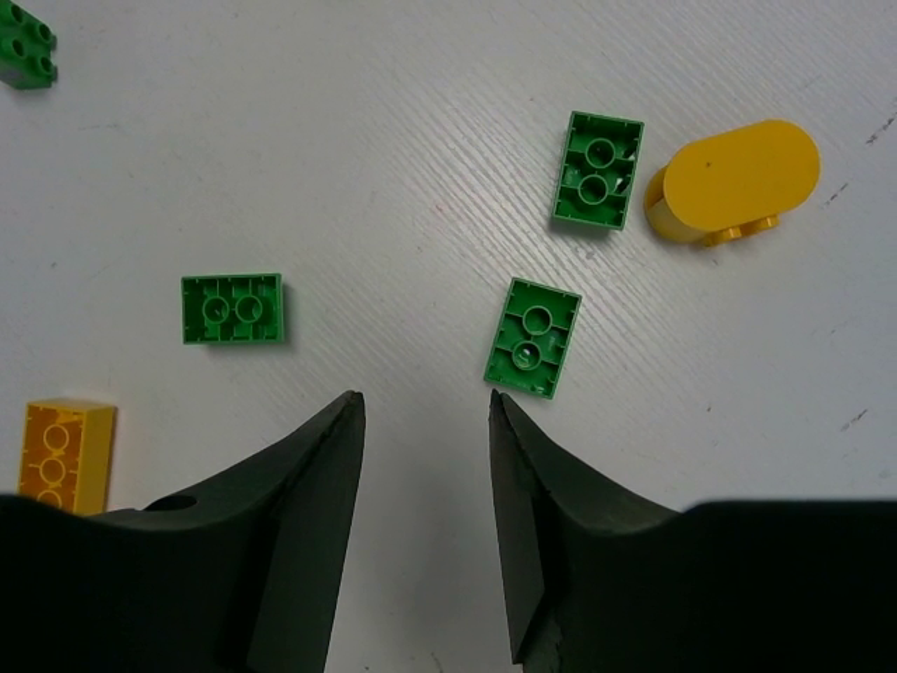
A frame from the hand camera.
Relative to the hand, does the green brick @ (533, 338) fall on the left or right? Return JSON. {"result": "right"}
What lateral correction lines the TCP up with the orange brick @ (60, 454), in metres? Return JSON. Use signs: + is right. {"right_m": -0.184}
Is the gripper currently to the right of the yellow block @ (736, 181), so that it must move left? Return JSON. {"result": false}
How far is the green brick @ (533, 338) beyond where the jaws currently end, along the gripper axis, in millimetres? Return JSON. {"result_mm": 76}
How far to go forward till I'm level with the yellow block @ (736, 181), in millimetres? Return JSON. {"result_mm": 114}
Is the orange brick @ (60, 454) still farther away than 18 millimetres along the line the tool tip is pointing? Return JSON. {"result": true}
